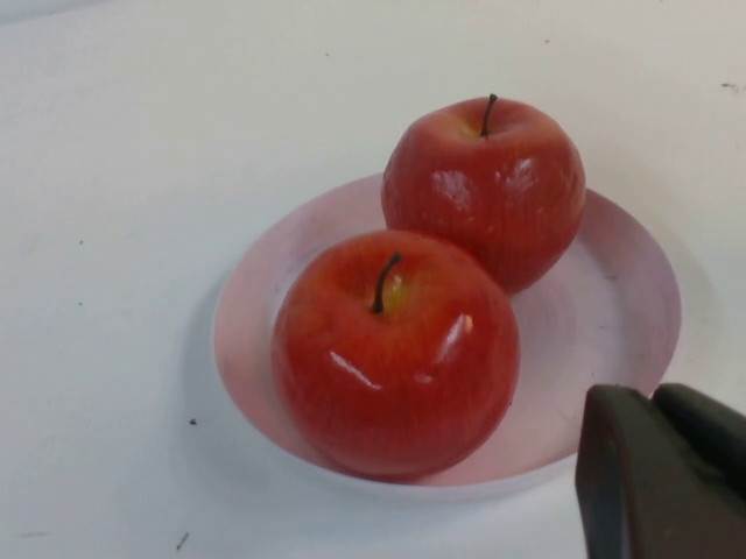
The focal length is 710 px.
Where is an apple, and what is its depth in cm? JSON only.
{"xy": [398, 352], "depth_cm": 20.7}
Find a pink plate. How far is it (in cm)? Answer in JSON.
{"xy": [599, 320], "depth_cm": 28.9}
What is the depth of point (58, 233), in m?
0.392
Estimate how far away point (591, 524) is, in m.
0.107
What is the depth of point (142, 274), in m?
0.356
